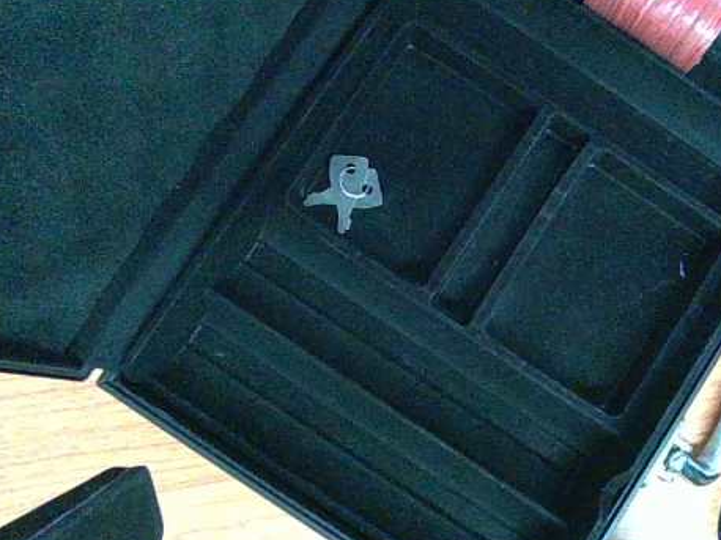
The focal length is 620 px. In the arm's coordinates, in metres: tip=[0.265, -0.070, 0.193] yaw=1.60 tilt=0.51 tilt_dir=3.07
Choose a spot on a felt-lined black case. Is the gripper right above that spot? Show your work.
Felt-lined black case: pixel (452, 381)
Where the gripper would land: (417, 395)
Offset right in the image ~ 0.015 m
Offset up in the image ~ 0.006 m
Image right, in the arm's axes = (cos(yaw), sin(yaw)) = (cos(1.60), sin(1.60)) = (-0.029, 1.000)
Image up, in the arm's axes = (-sin(yaw), cos(yaw)) = (-1.000, -0.029)
Move = offset right * image right + offset up * image up = 0.015 * (-0.029, 1.000) + 0.006 * (-1.000, -0.029) = (-0.006, 0.015) m
Target = tip + move = (0.265, -0.070) + (-0.006, 0.015) = (0.259, -0.055) m
Length of the move = sqrt((-0.006)**2 + 0.015**2) = 0.016 m
Lined up (within 0.02 m)? 0.016 < 0.02, so yes
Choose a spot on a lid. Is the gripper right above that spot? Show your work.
Lid: pixel (110, 68)
Where the gripper would land: (417, 395)
Offset right in the image ~ -0.096 m
Offset up in the image ~ 0.108 m
Image right, in the arm's axes = (cos(yaw), sin(yaw)) = (cos(1.60), sin(1.60)) = (-0.029, 1.000)
Image up, in the arm's axes = (-sin(yaw), cos(yaw)) = (-1.000, -0.029)
Move = offset right * image right + offset up * image up = -0.096 * (-0.029, 1.000) + 0.108 * (-1.000, -0.029) = (-0.105, -0.099) m
Target = tip + move = (0.265, -0.070) + (-0.105, -0.099) = (0.160, -0.169) m
Length of the move = sqrt((-0.105)**2 + (-0.099)**2) = 0.144 m
Lined up (within 0.02 m)? 0.144 >= 0.02, so no
